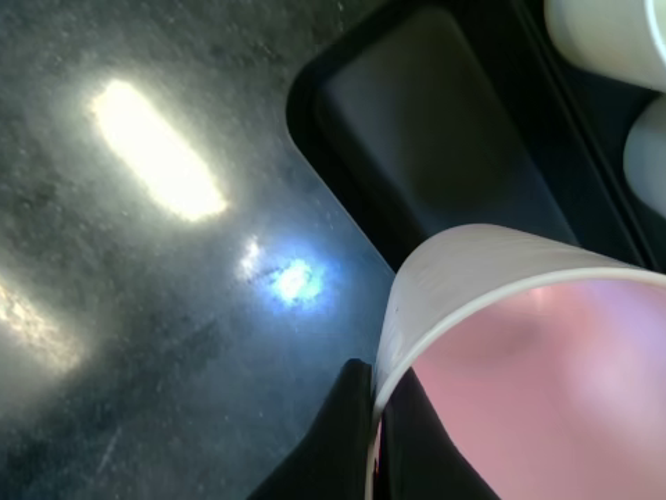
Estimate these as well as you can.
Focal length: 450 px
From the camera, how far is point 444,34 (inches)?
7.4 in.
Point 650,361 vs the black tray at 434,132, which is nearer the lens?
Point 650,361.
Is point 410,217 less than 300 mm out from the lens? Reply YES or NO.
YES.
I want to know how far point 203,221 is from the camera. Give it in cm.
20.9 cm.
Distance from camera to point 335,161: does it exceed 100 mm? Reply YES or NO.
YES.
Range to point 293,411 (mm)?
245 mm.
